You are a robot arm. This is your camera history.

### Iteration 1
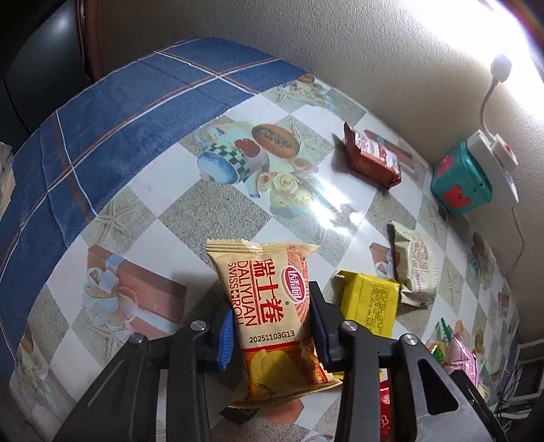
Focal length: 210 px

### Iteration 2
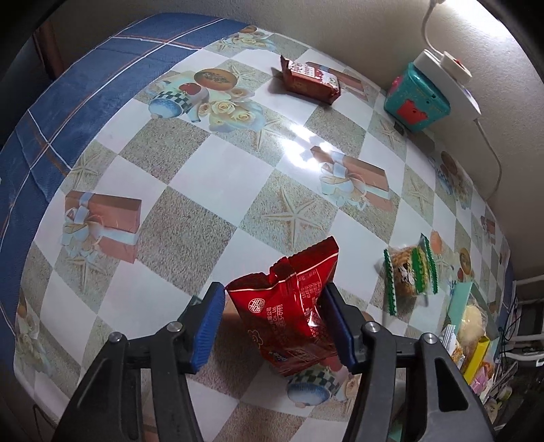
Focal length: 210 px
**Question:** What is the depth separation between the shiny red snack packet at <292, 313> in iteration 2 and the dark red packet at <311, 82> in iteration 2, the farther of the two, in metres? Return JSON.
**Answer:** {"estimate_m": 0.09}

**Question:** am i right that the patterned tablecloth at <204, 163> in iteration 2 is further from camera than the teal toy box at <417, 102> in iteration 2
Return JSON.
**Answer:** {"estimate": false}

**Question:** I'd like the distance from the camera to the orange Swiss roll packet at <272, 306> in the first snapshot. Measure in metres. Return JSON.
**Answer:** {"estimate_m": 0.09}

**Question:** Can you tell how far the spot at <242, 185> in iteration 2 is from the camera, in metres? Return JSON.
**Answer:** {"estimate_m": 0.16}

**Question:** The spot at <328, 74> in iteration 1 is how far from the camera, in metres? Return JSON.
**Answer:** {"estimate_m": 0.26}

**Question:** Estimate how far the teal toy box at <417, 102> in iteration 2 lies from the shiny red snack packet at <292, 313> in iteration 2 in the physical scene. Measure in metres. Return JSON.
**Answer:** {"estimate_m": 0.30}

